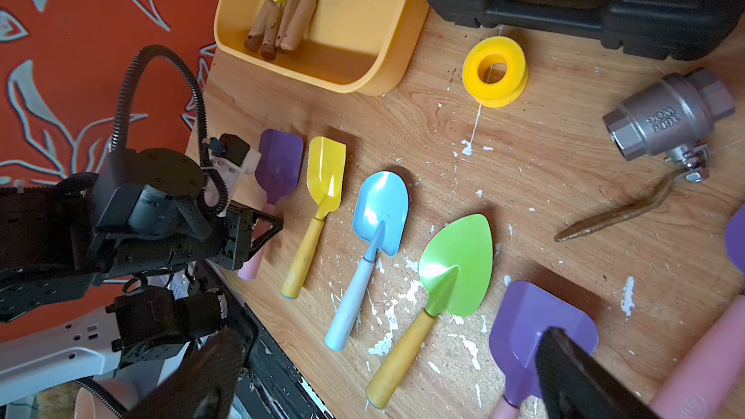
Question: on the wrist cam picture how far up or down is the pink handle at (x=697, y=387) from where the fingers aim
Round it.
Answer: To bring the jaws onto the pink handle at (x=697, y=387) vertically in the wrist view, the gripper should travel 12cm down.

Question: How far in front of the end effector tip, along its axis, is the yellow shovel at (x=326, y=151)? Round it.
Answer: In the pointing direction, the distance still to close between the jaws and the yellow shovel at (x=326, y=151) is 31cm.

Question: Approach-axis distance from fingertips to the pink handle at (x=697, y=387), please. Round it.
Answer: The remaining forward travel before the fingers are even with the pink handle at (x=697, y=387) is 6cm.

Question: Lateral offset, tool tip to the purple blade at (x=279, y=164)? Round it.
Answer: Centering the tool tip on the purple blade at (x=279, y=164) calls for a sideways translation of 17cm left.

Question: How far to the left or right of where the gripper is pointing is the yellow shovel at (x=326, y=151)? Round it.
Answer: The off-center distance of the yellow shovel at (x=326, y=151) from the gripper centerline is 9cm left.

Question: Operator check: the pink handle at (x=697, y=387) left or right of TCP?
Answer: From the hand's current position, the pink handle at (x=697, y=387) is to the right.

Question: Teleop check — nudging the hand 90cm forward, would it still be short of the purple blade at (x=279, y=164)?
Answer: No

